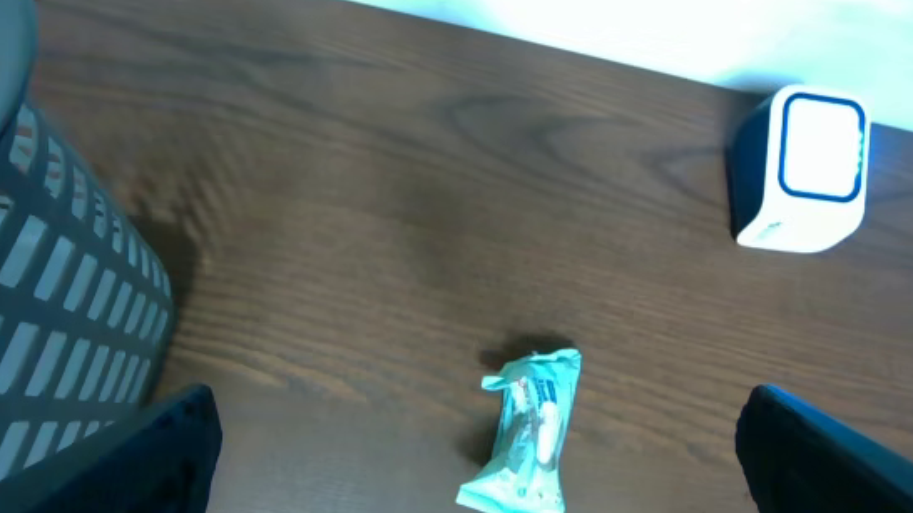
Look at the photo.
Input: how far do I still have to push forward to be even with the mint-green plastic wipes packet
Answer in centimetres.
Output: approx. 16.6 cm
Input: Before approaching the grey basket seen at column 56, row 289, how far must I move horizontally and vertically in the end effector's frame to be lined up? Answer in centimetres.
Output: left: 17.6 cm, then down: 5.3 cm
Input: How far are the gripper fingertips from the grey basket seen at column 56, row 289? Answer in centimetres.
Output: approx. 21.9 cm
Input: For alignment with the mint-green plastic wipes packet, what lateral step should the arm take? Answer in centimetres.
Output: right: 2.5 cm
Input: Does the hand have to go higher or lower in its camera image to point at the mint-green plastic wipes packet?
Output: down
